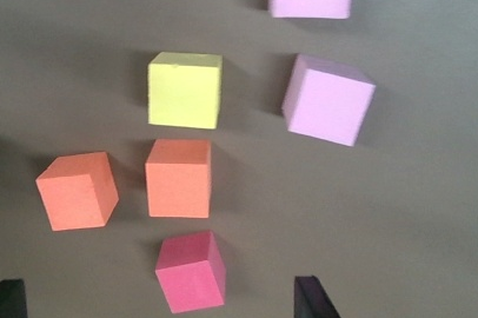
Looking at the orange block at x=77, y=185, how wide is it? 81 millimeters
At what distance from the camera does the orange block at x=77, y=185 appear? 460 millimeters
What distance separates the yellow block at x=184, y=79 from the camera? 414 millimeters
